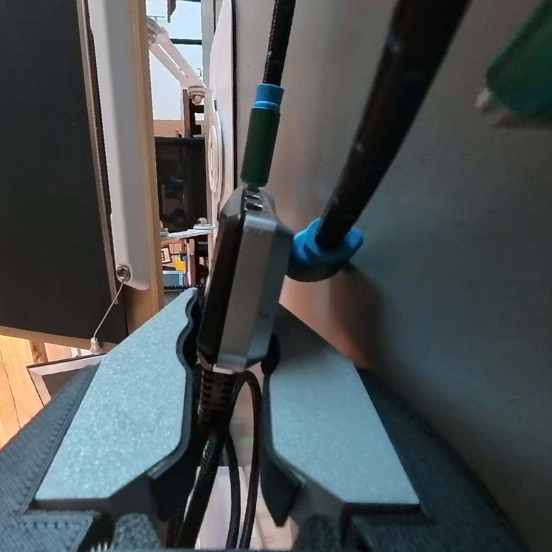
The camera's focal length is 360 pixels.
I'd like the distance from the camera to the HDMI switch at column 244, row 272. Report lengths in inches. It's 3.3 in away.
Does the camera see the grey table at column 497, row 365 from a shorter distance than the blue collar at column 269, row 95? Yes.
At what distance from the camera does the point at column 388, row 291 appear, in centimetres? 9.9 cm from the camera.
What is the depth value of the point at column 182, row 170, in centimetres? It's 176.1 cm away.
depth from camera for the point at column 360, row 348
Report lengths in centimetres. Roughly 11.2 cm.
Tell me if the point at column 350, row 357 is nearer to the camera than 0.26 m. Yes.
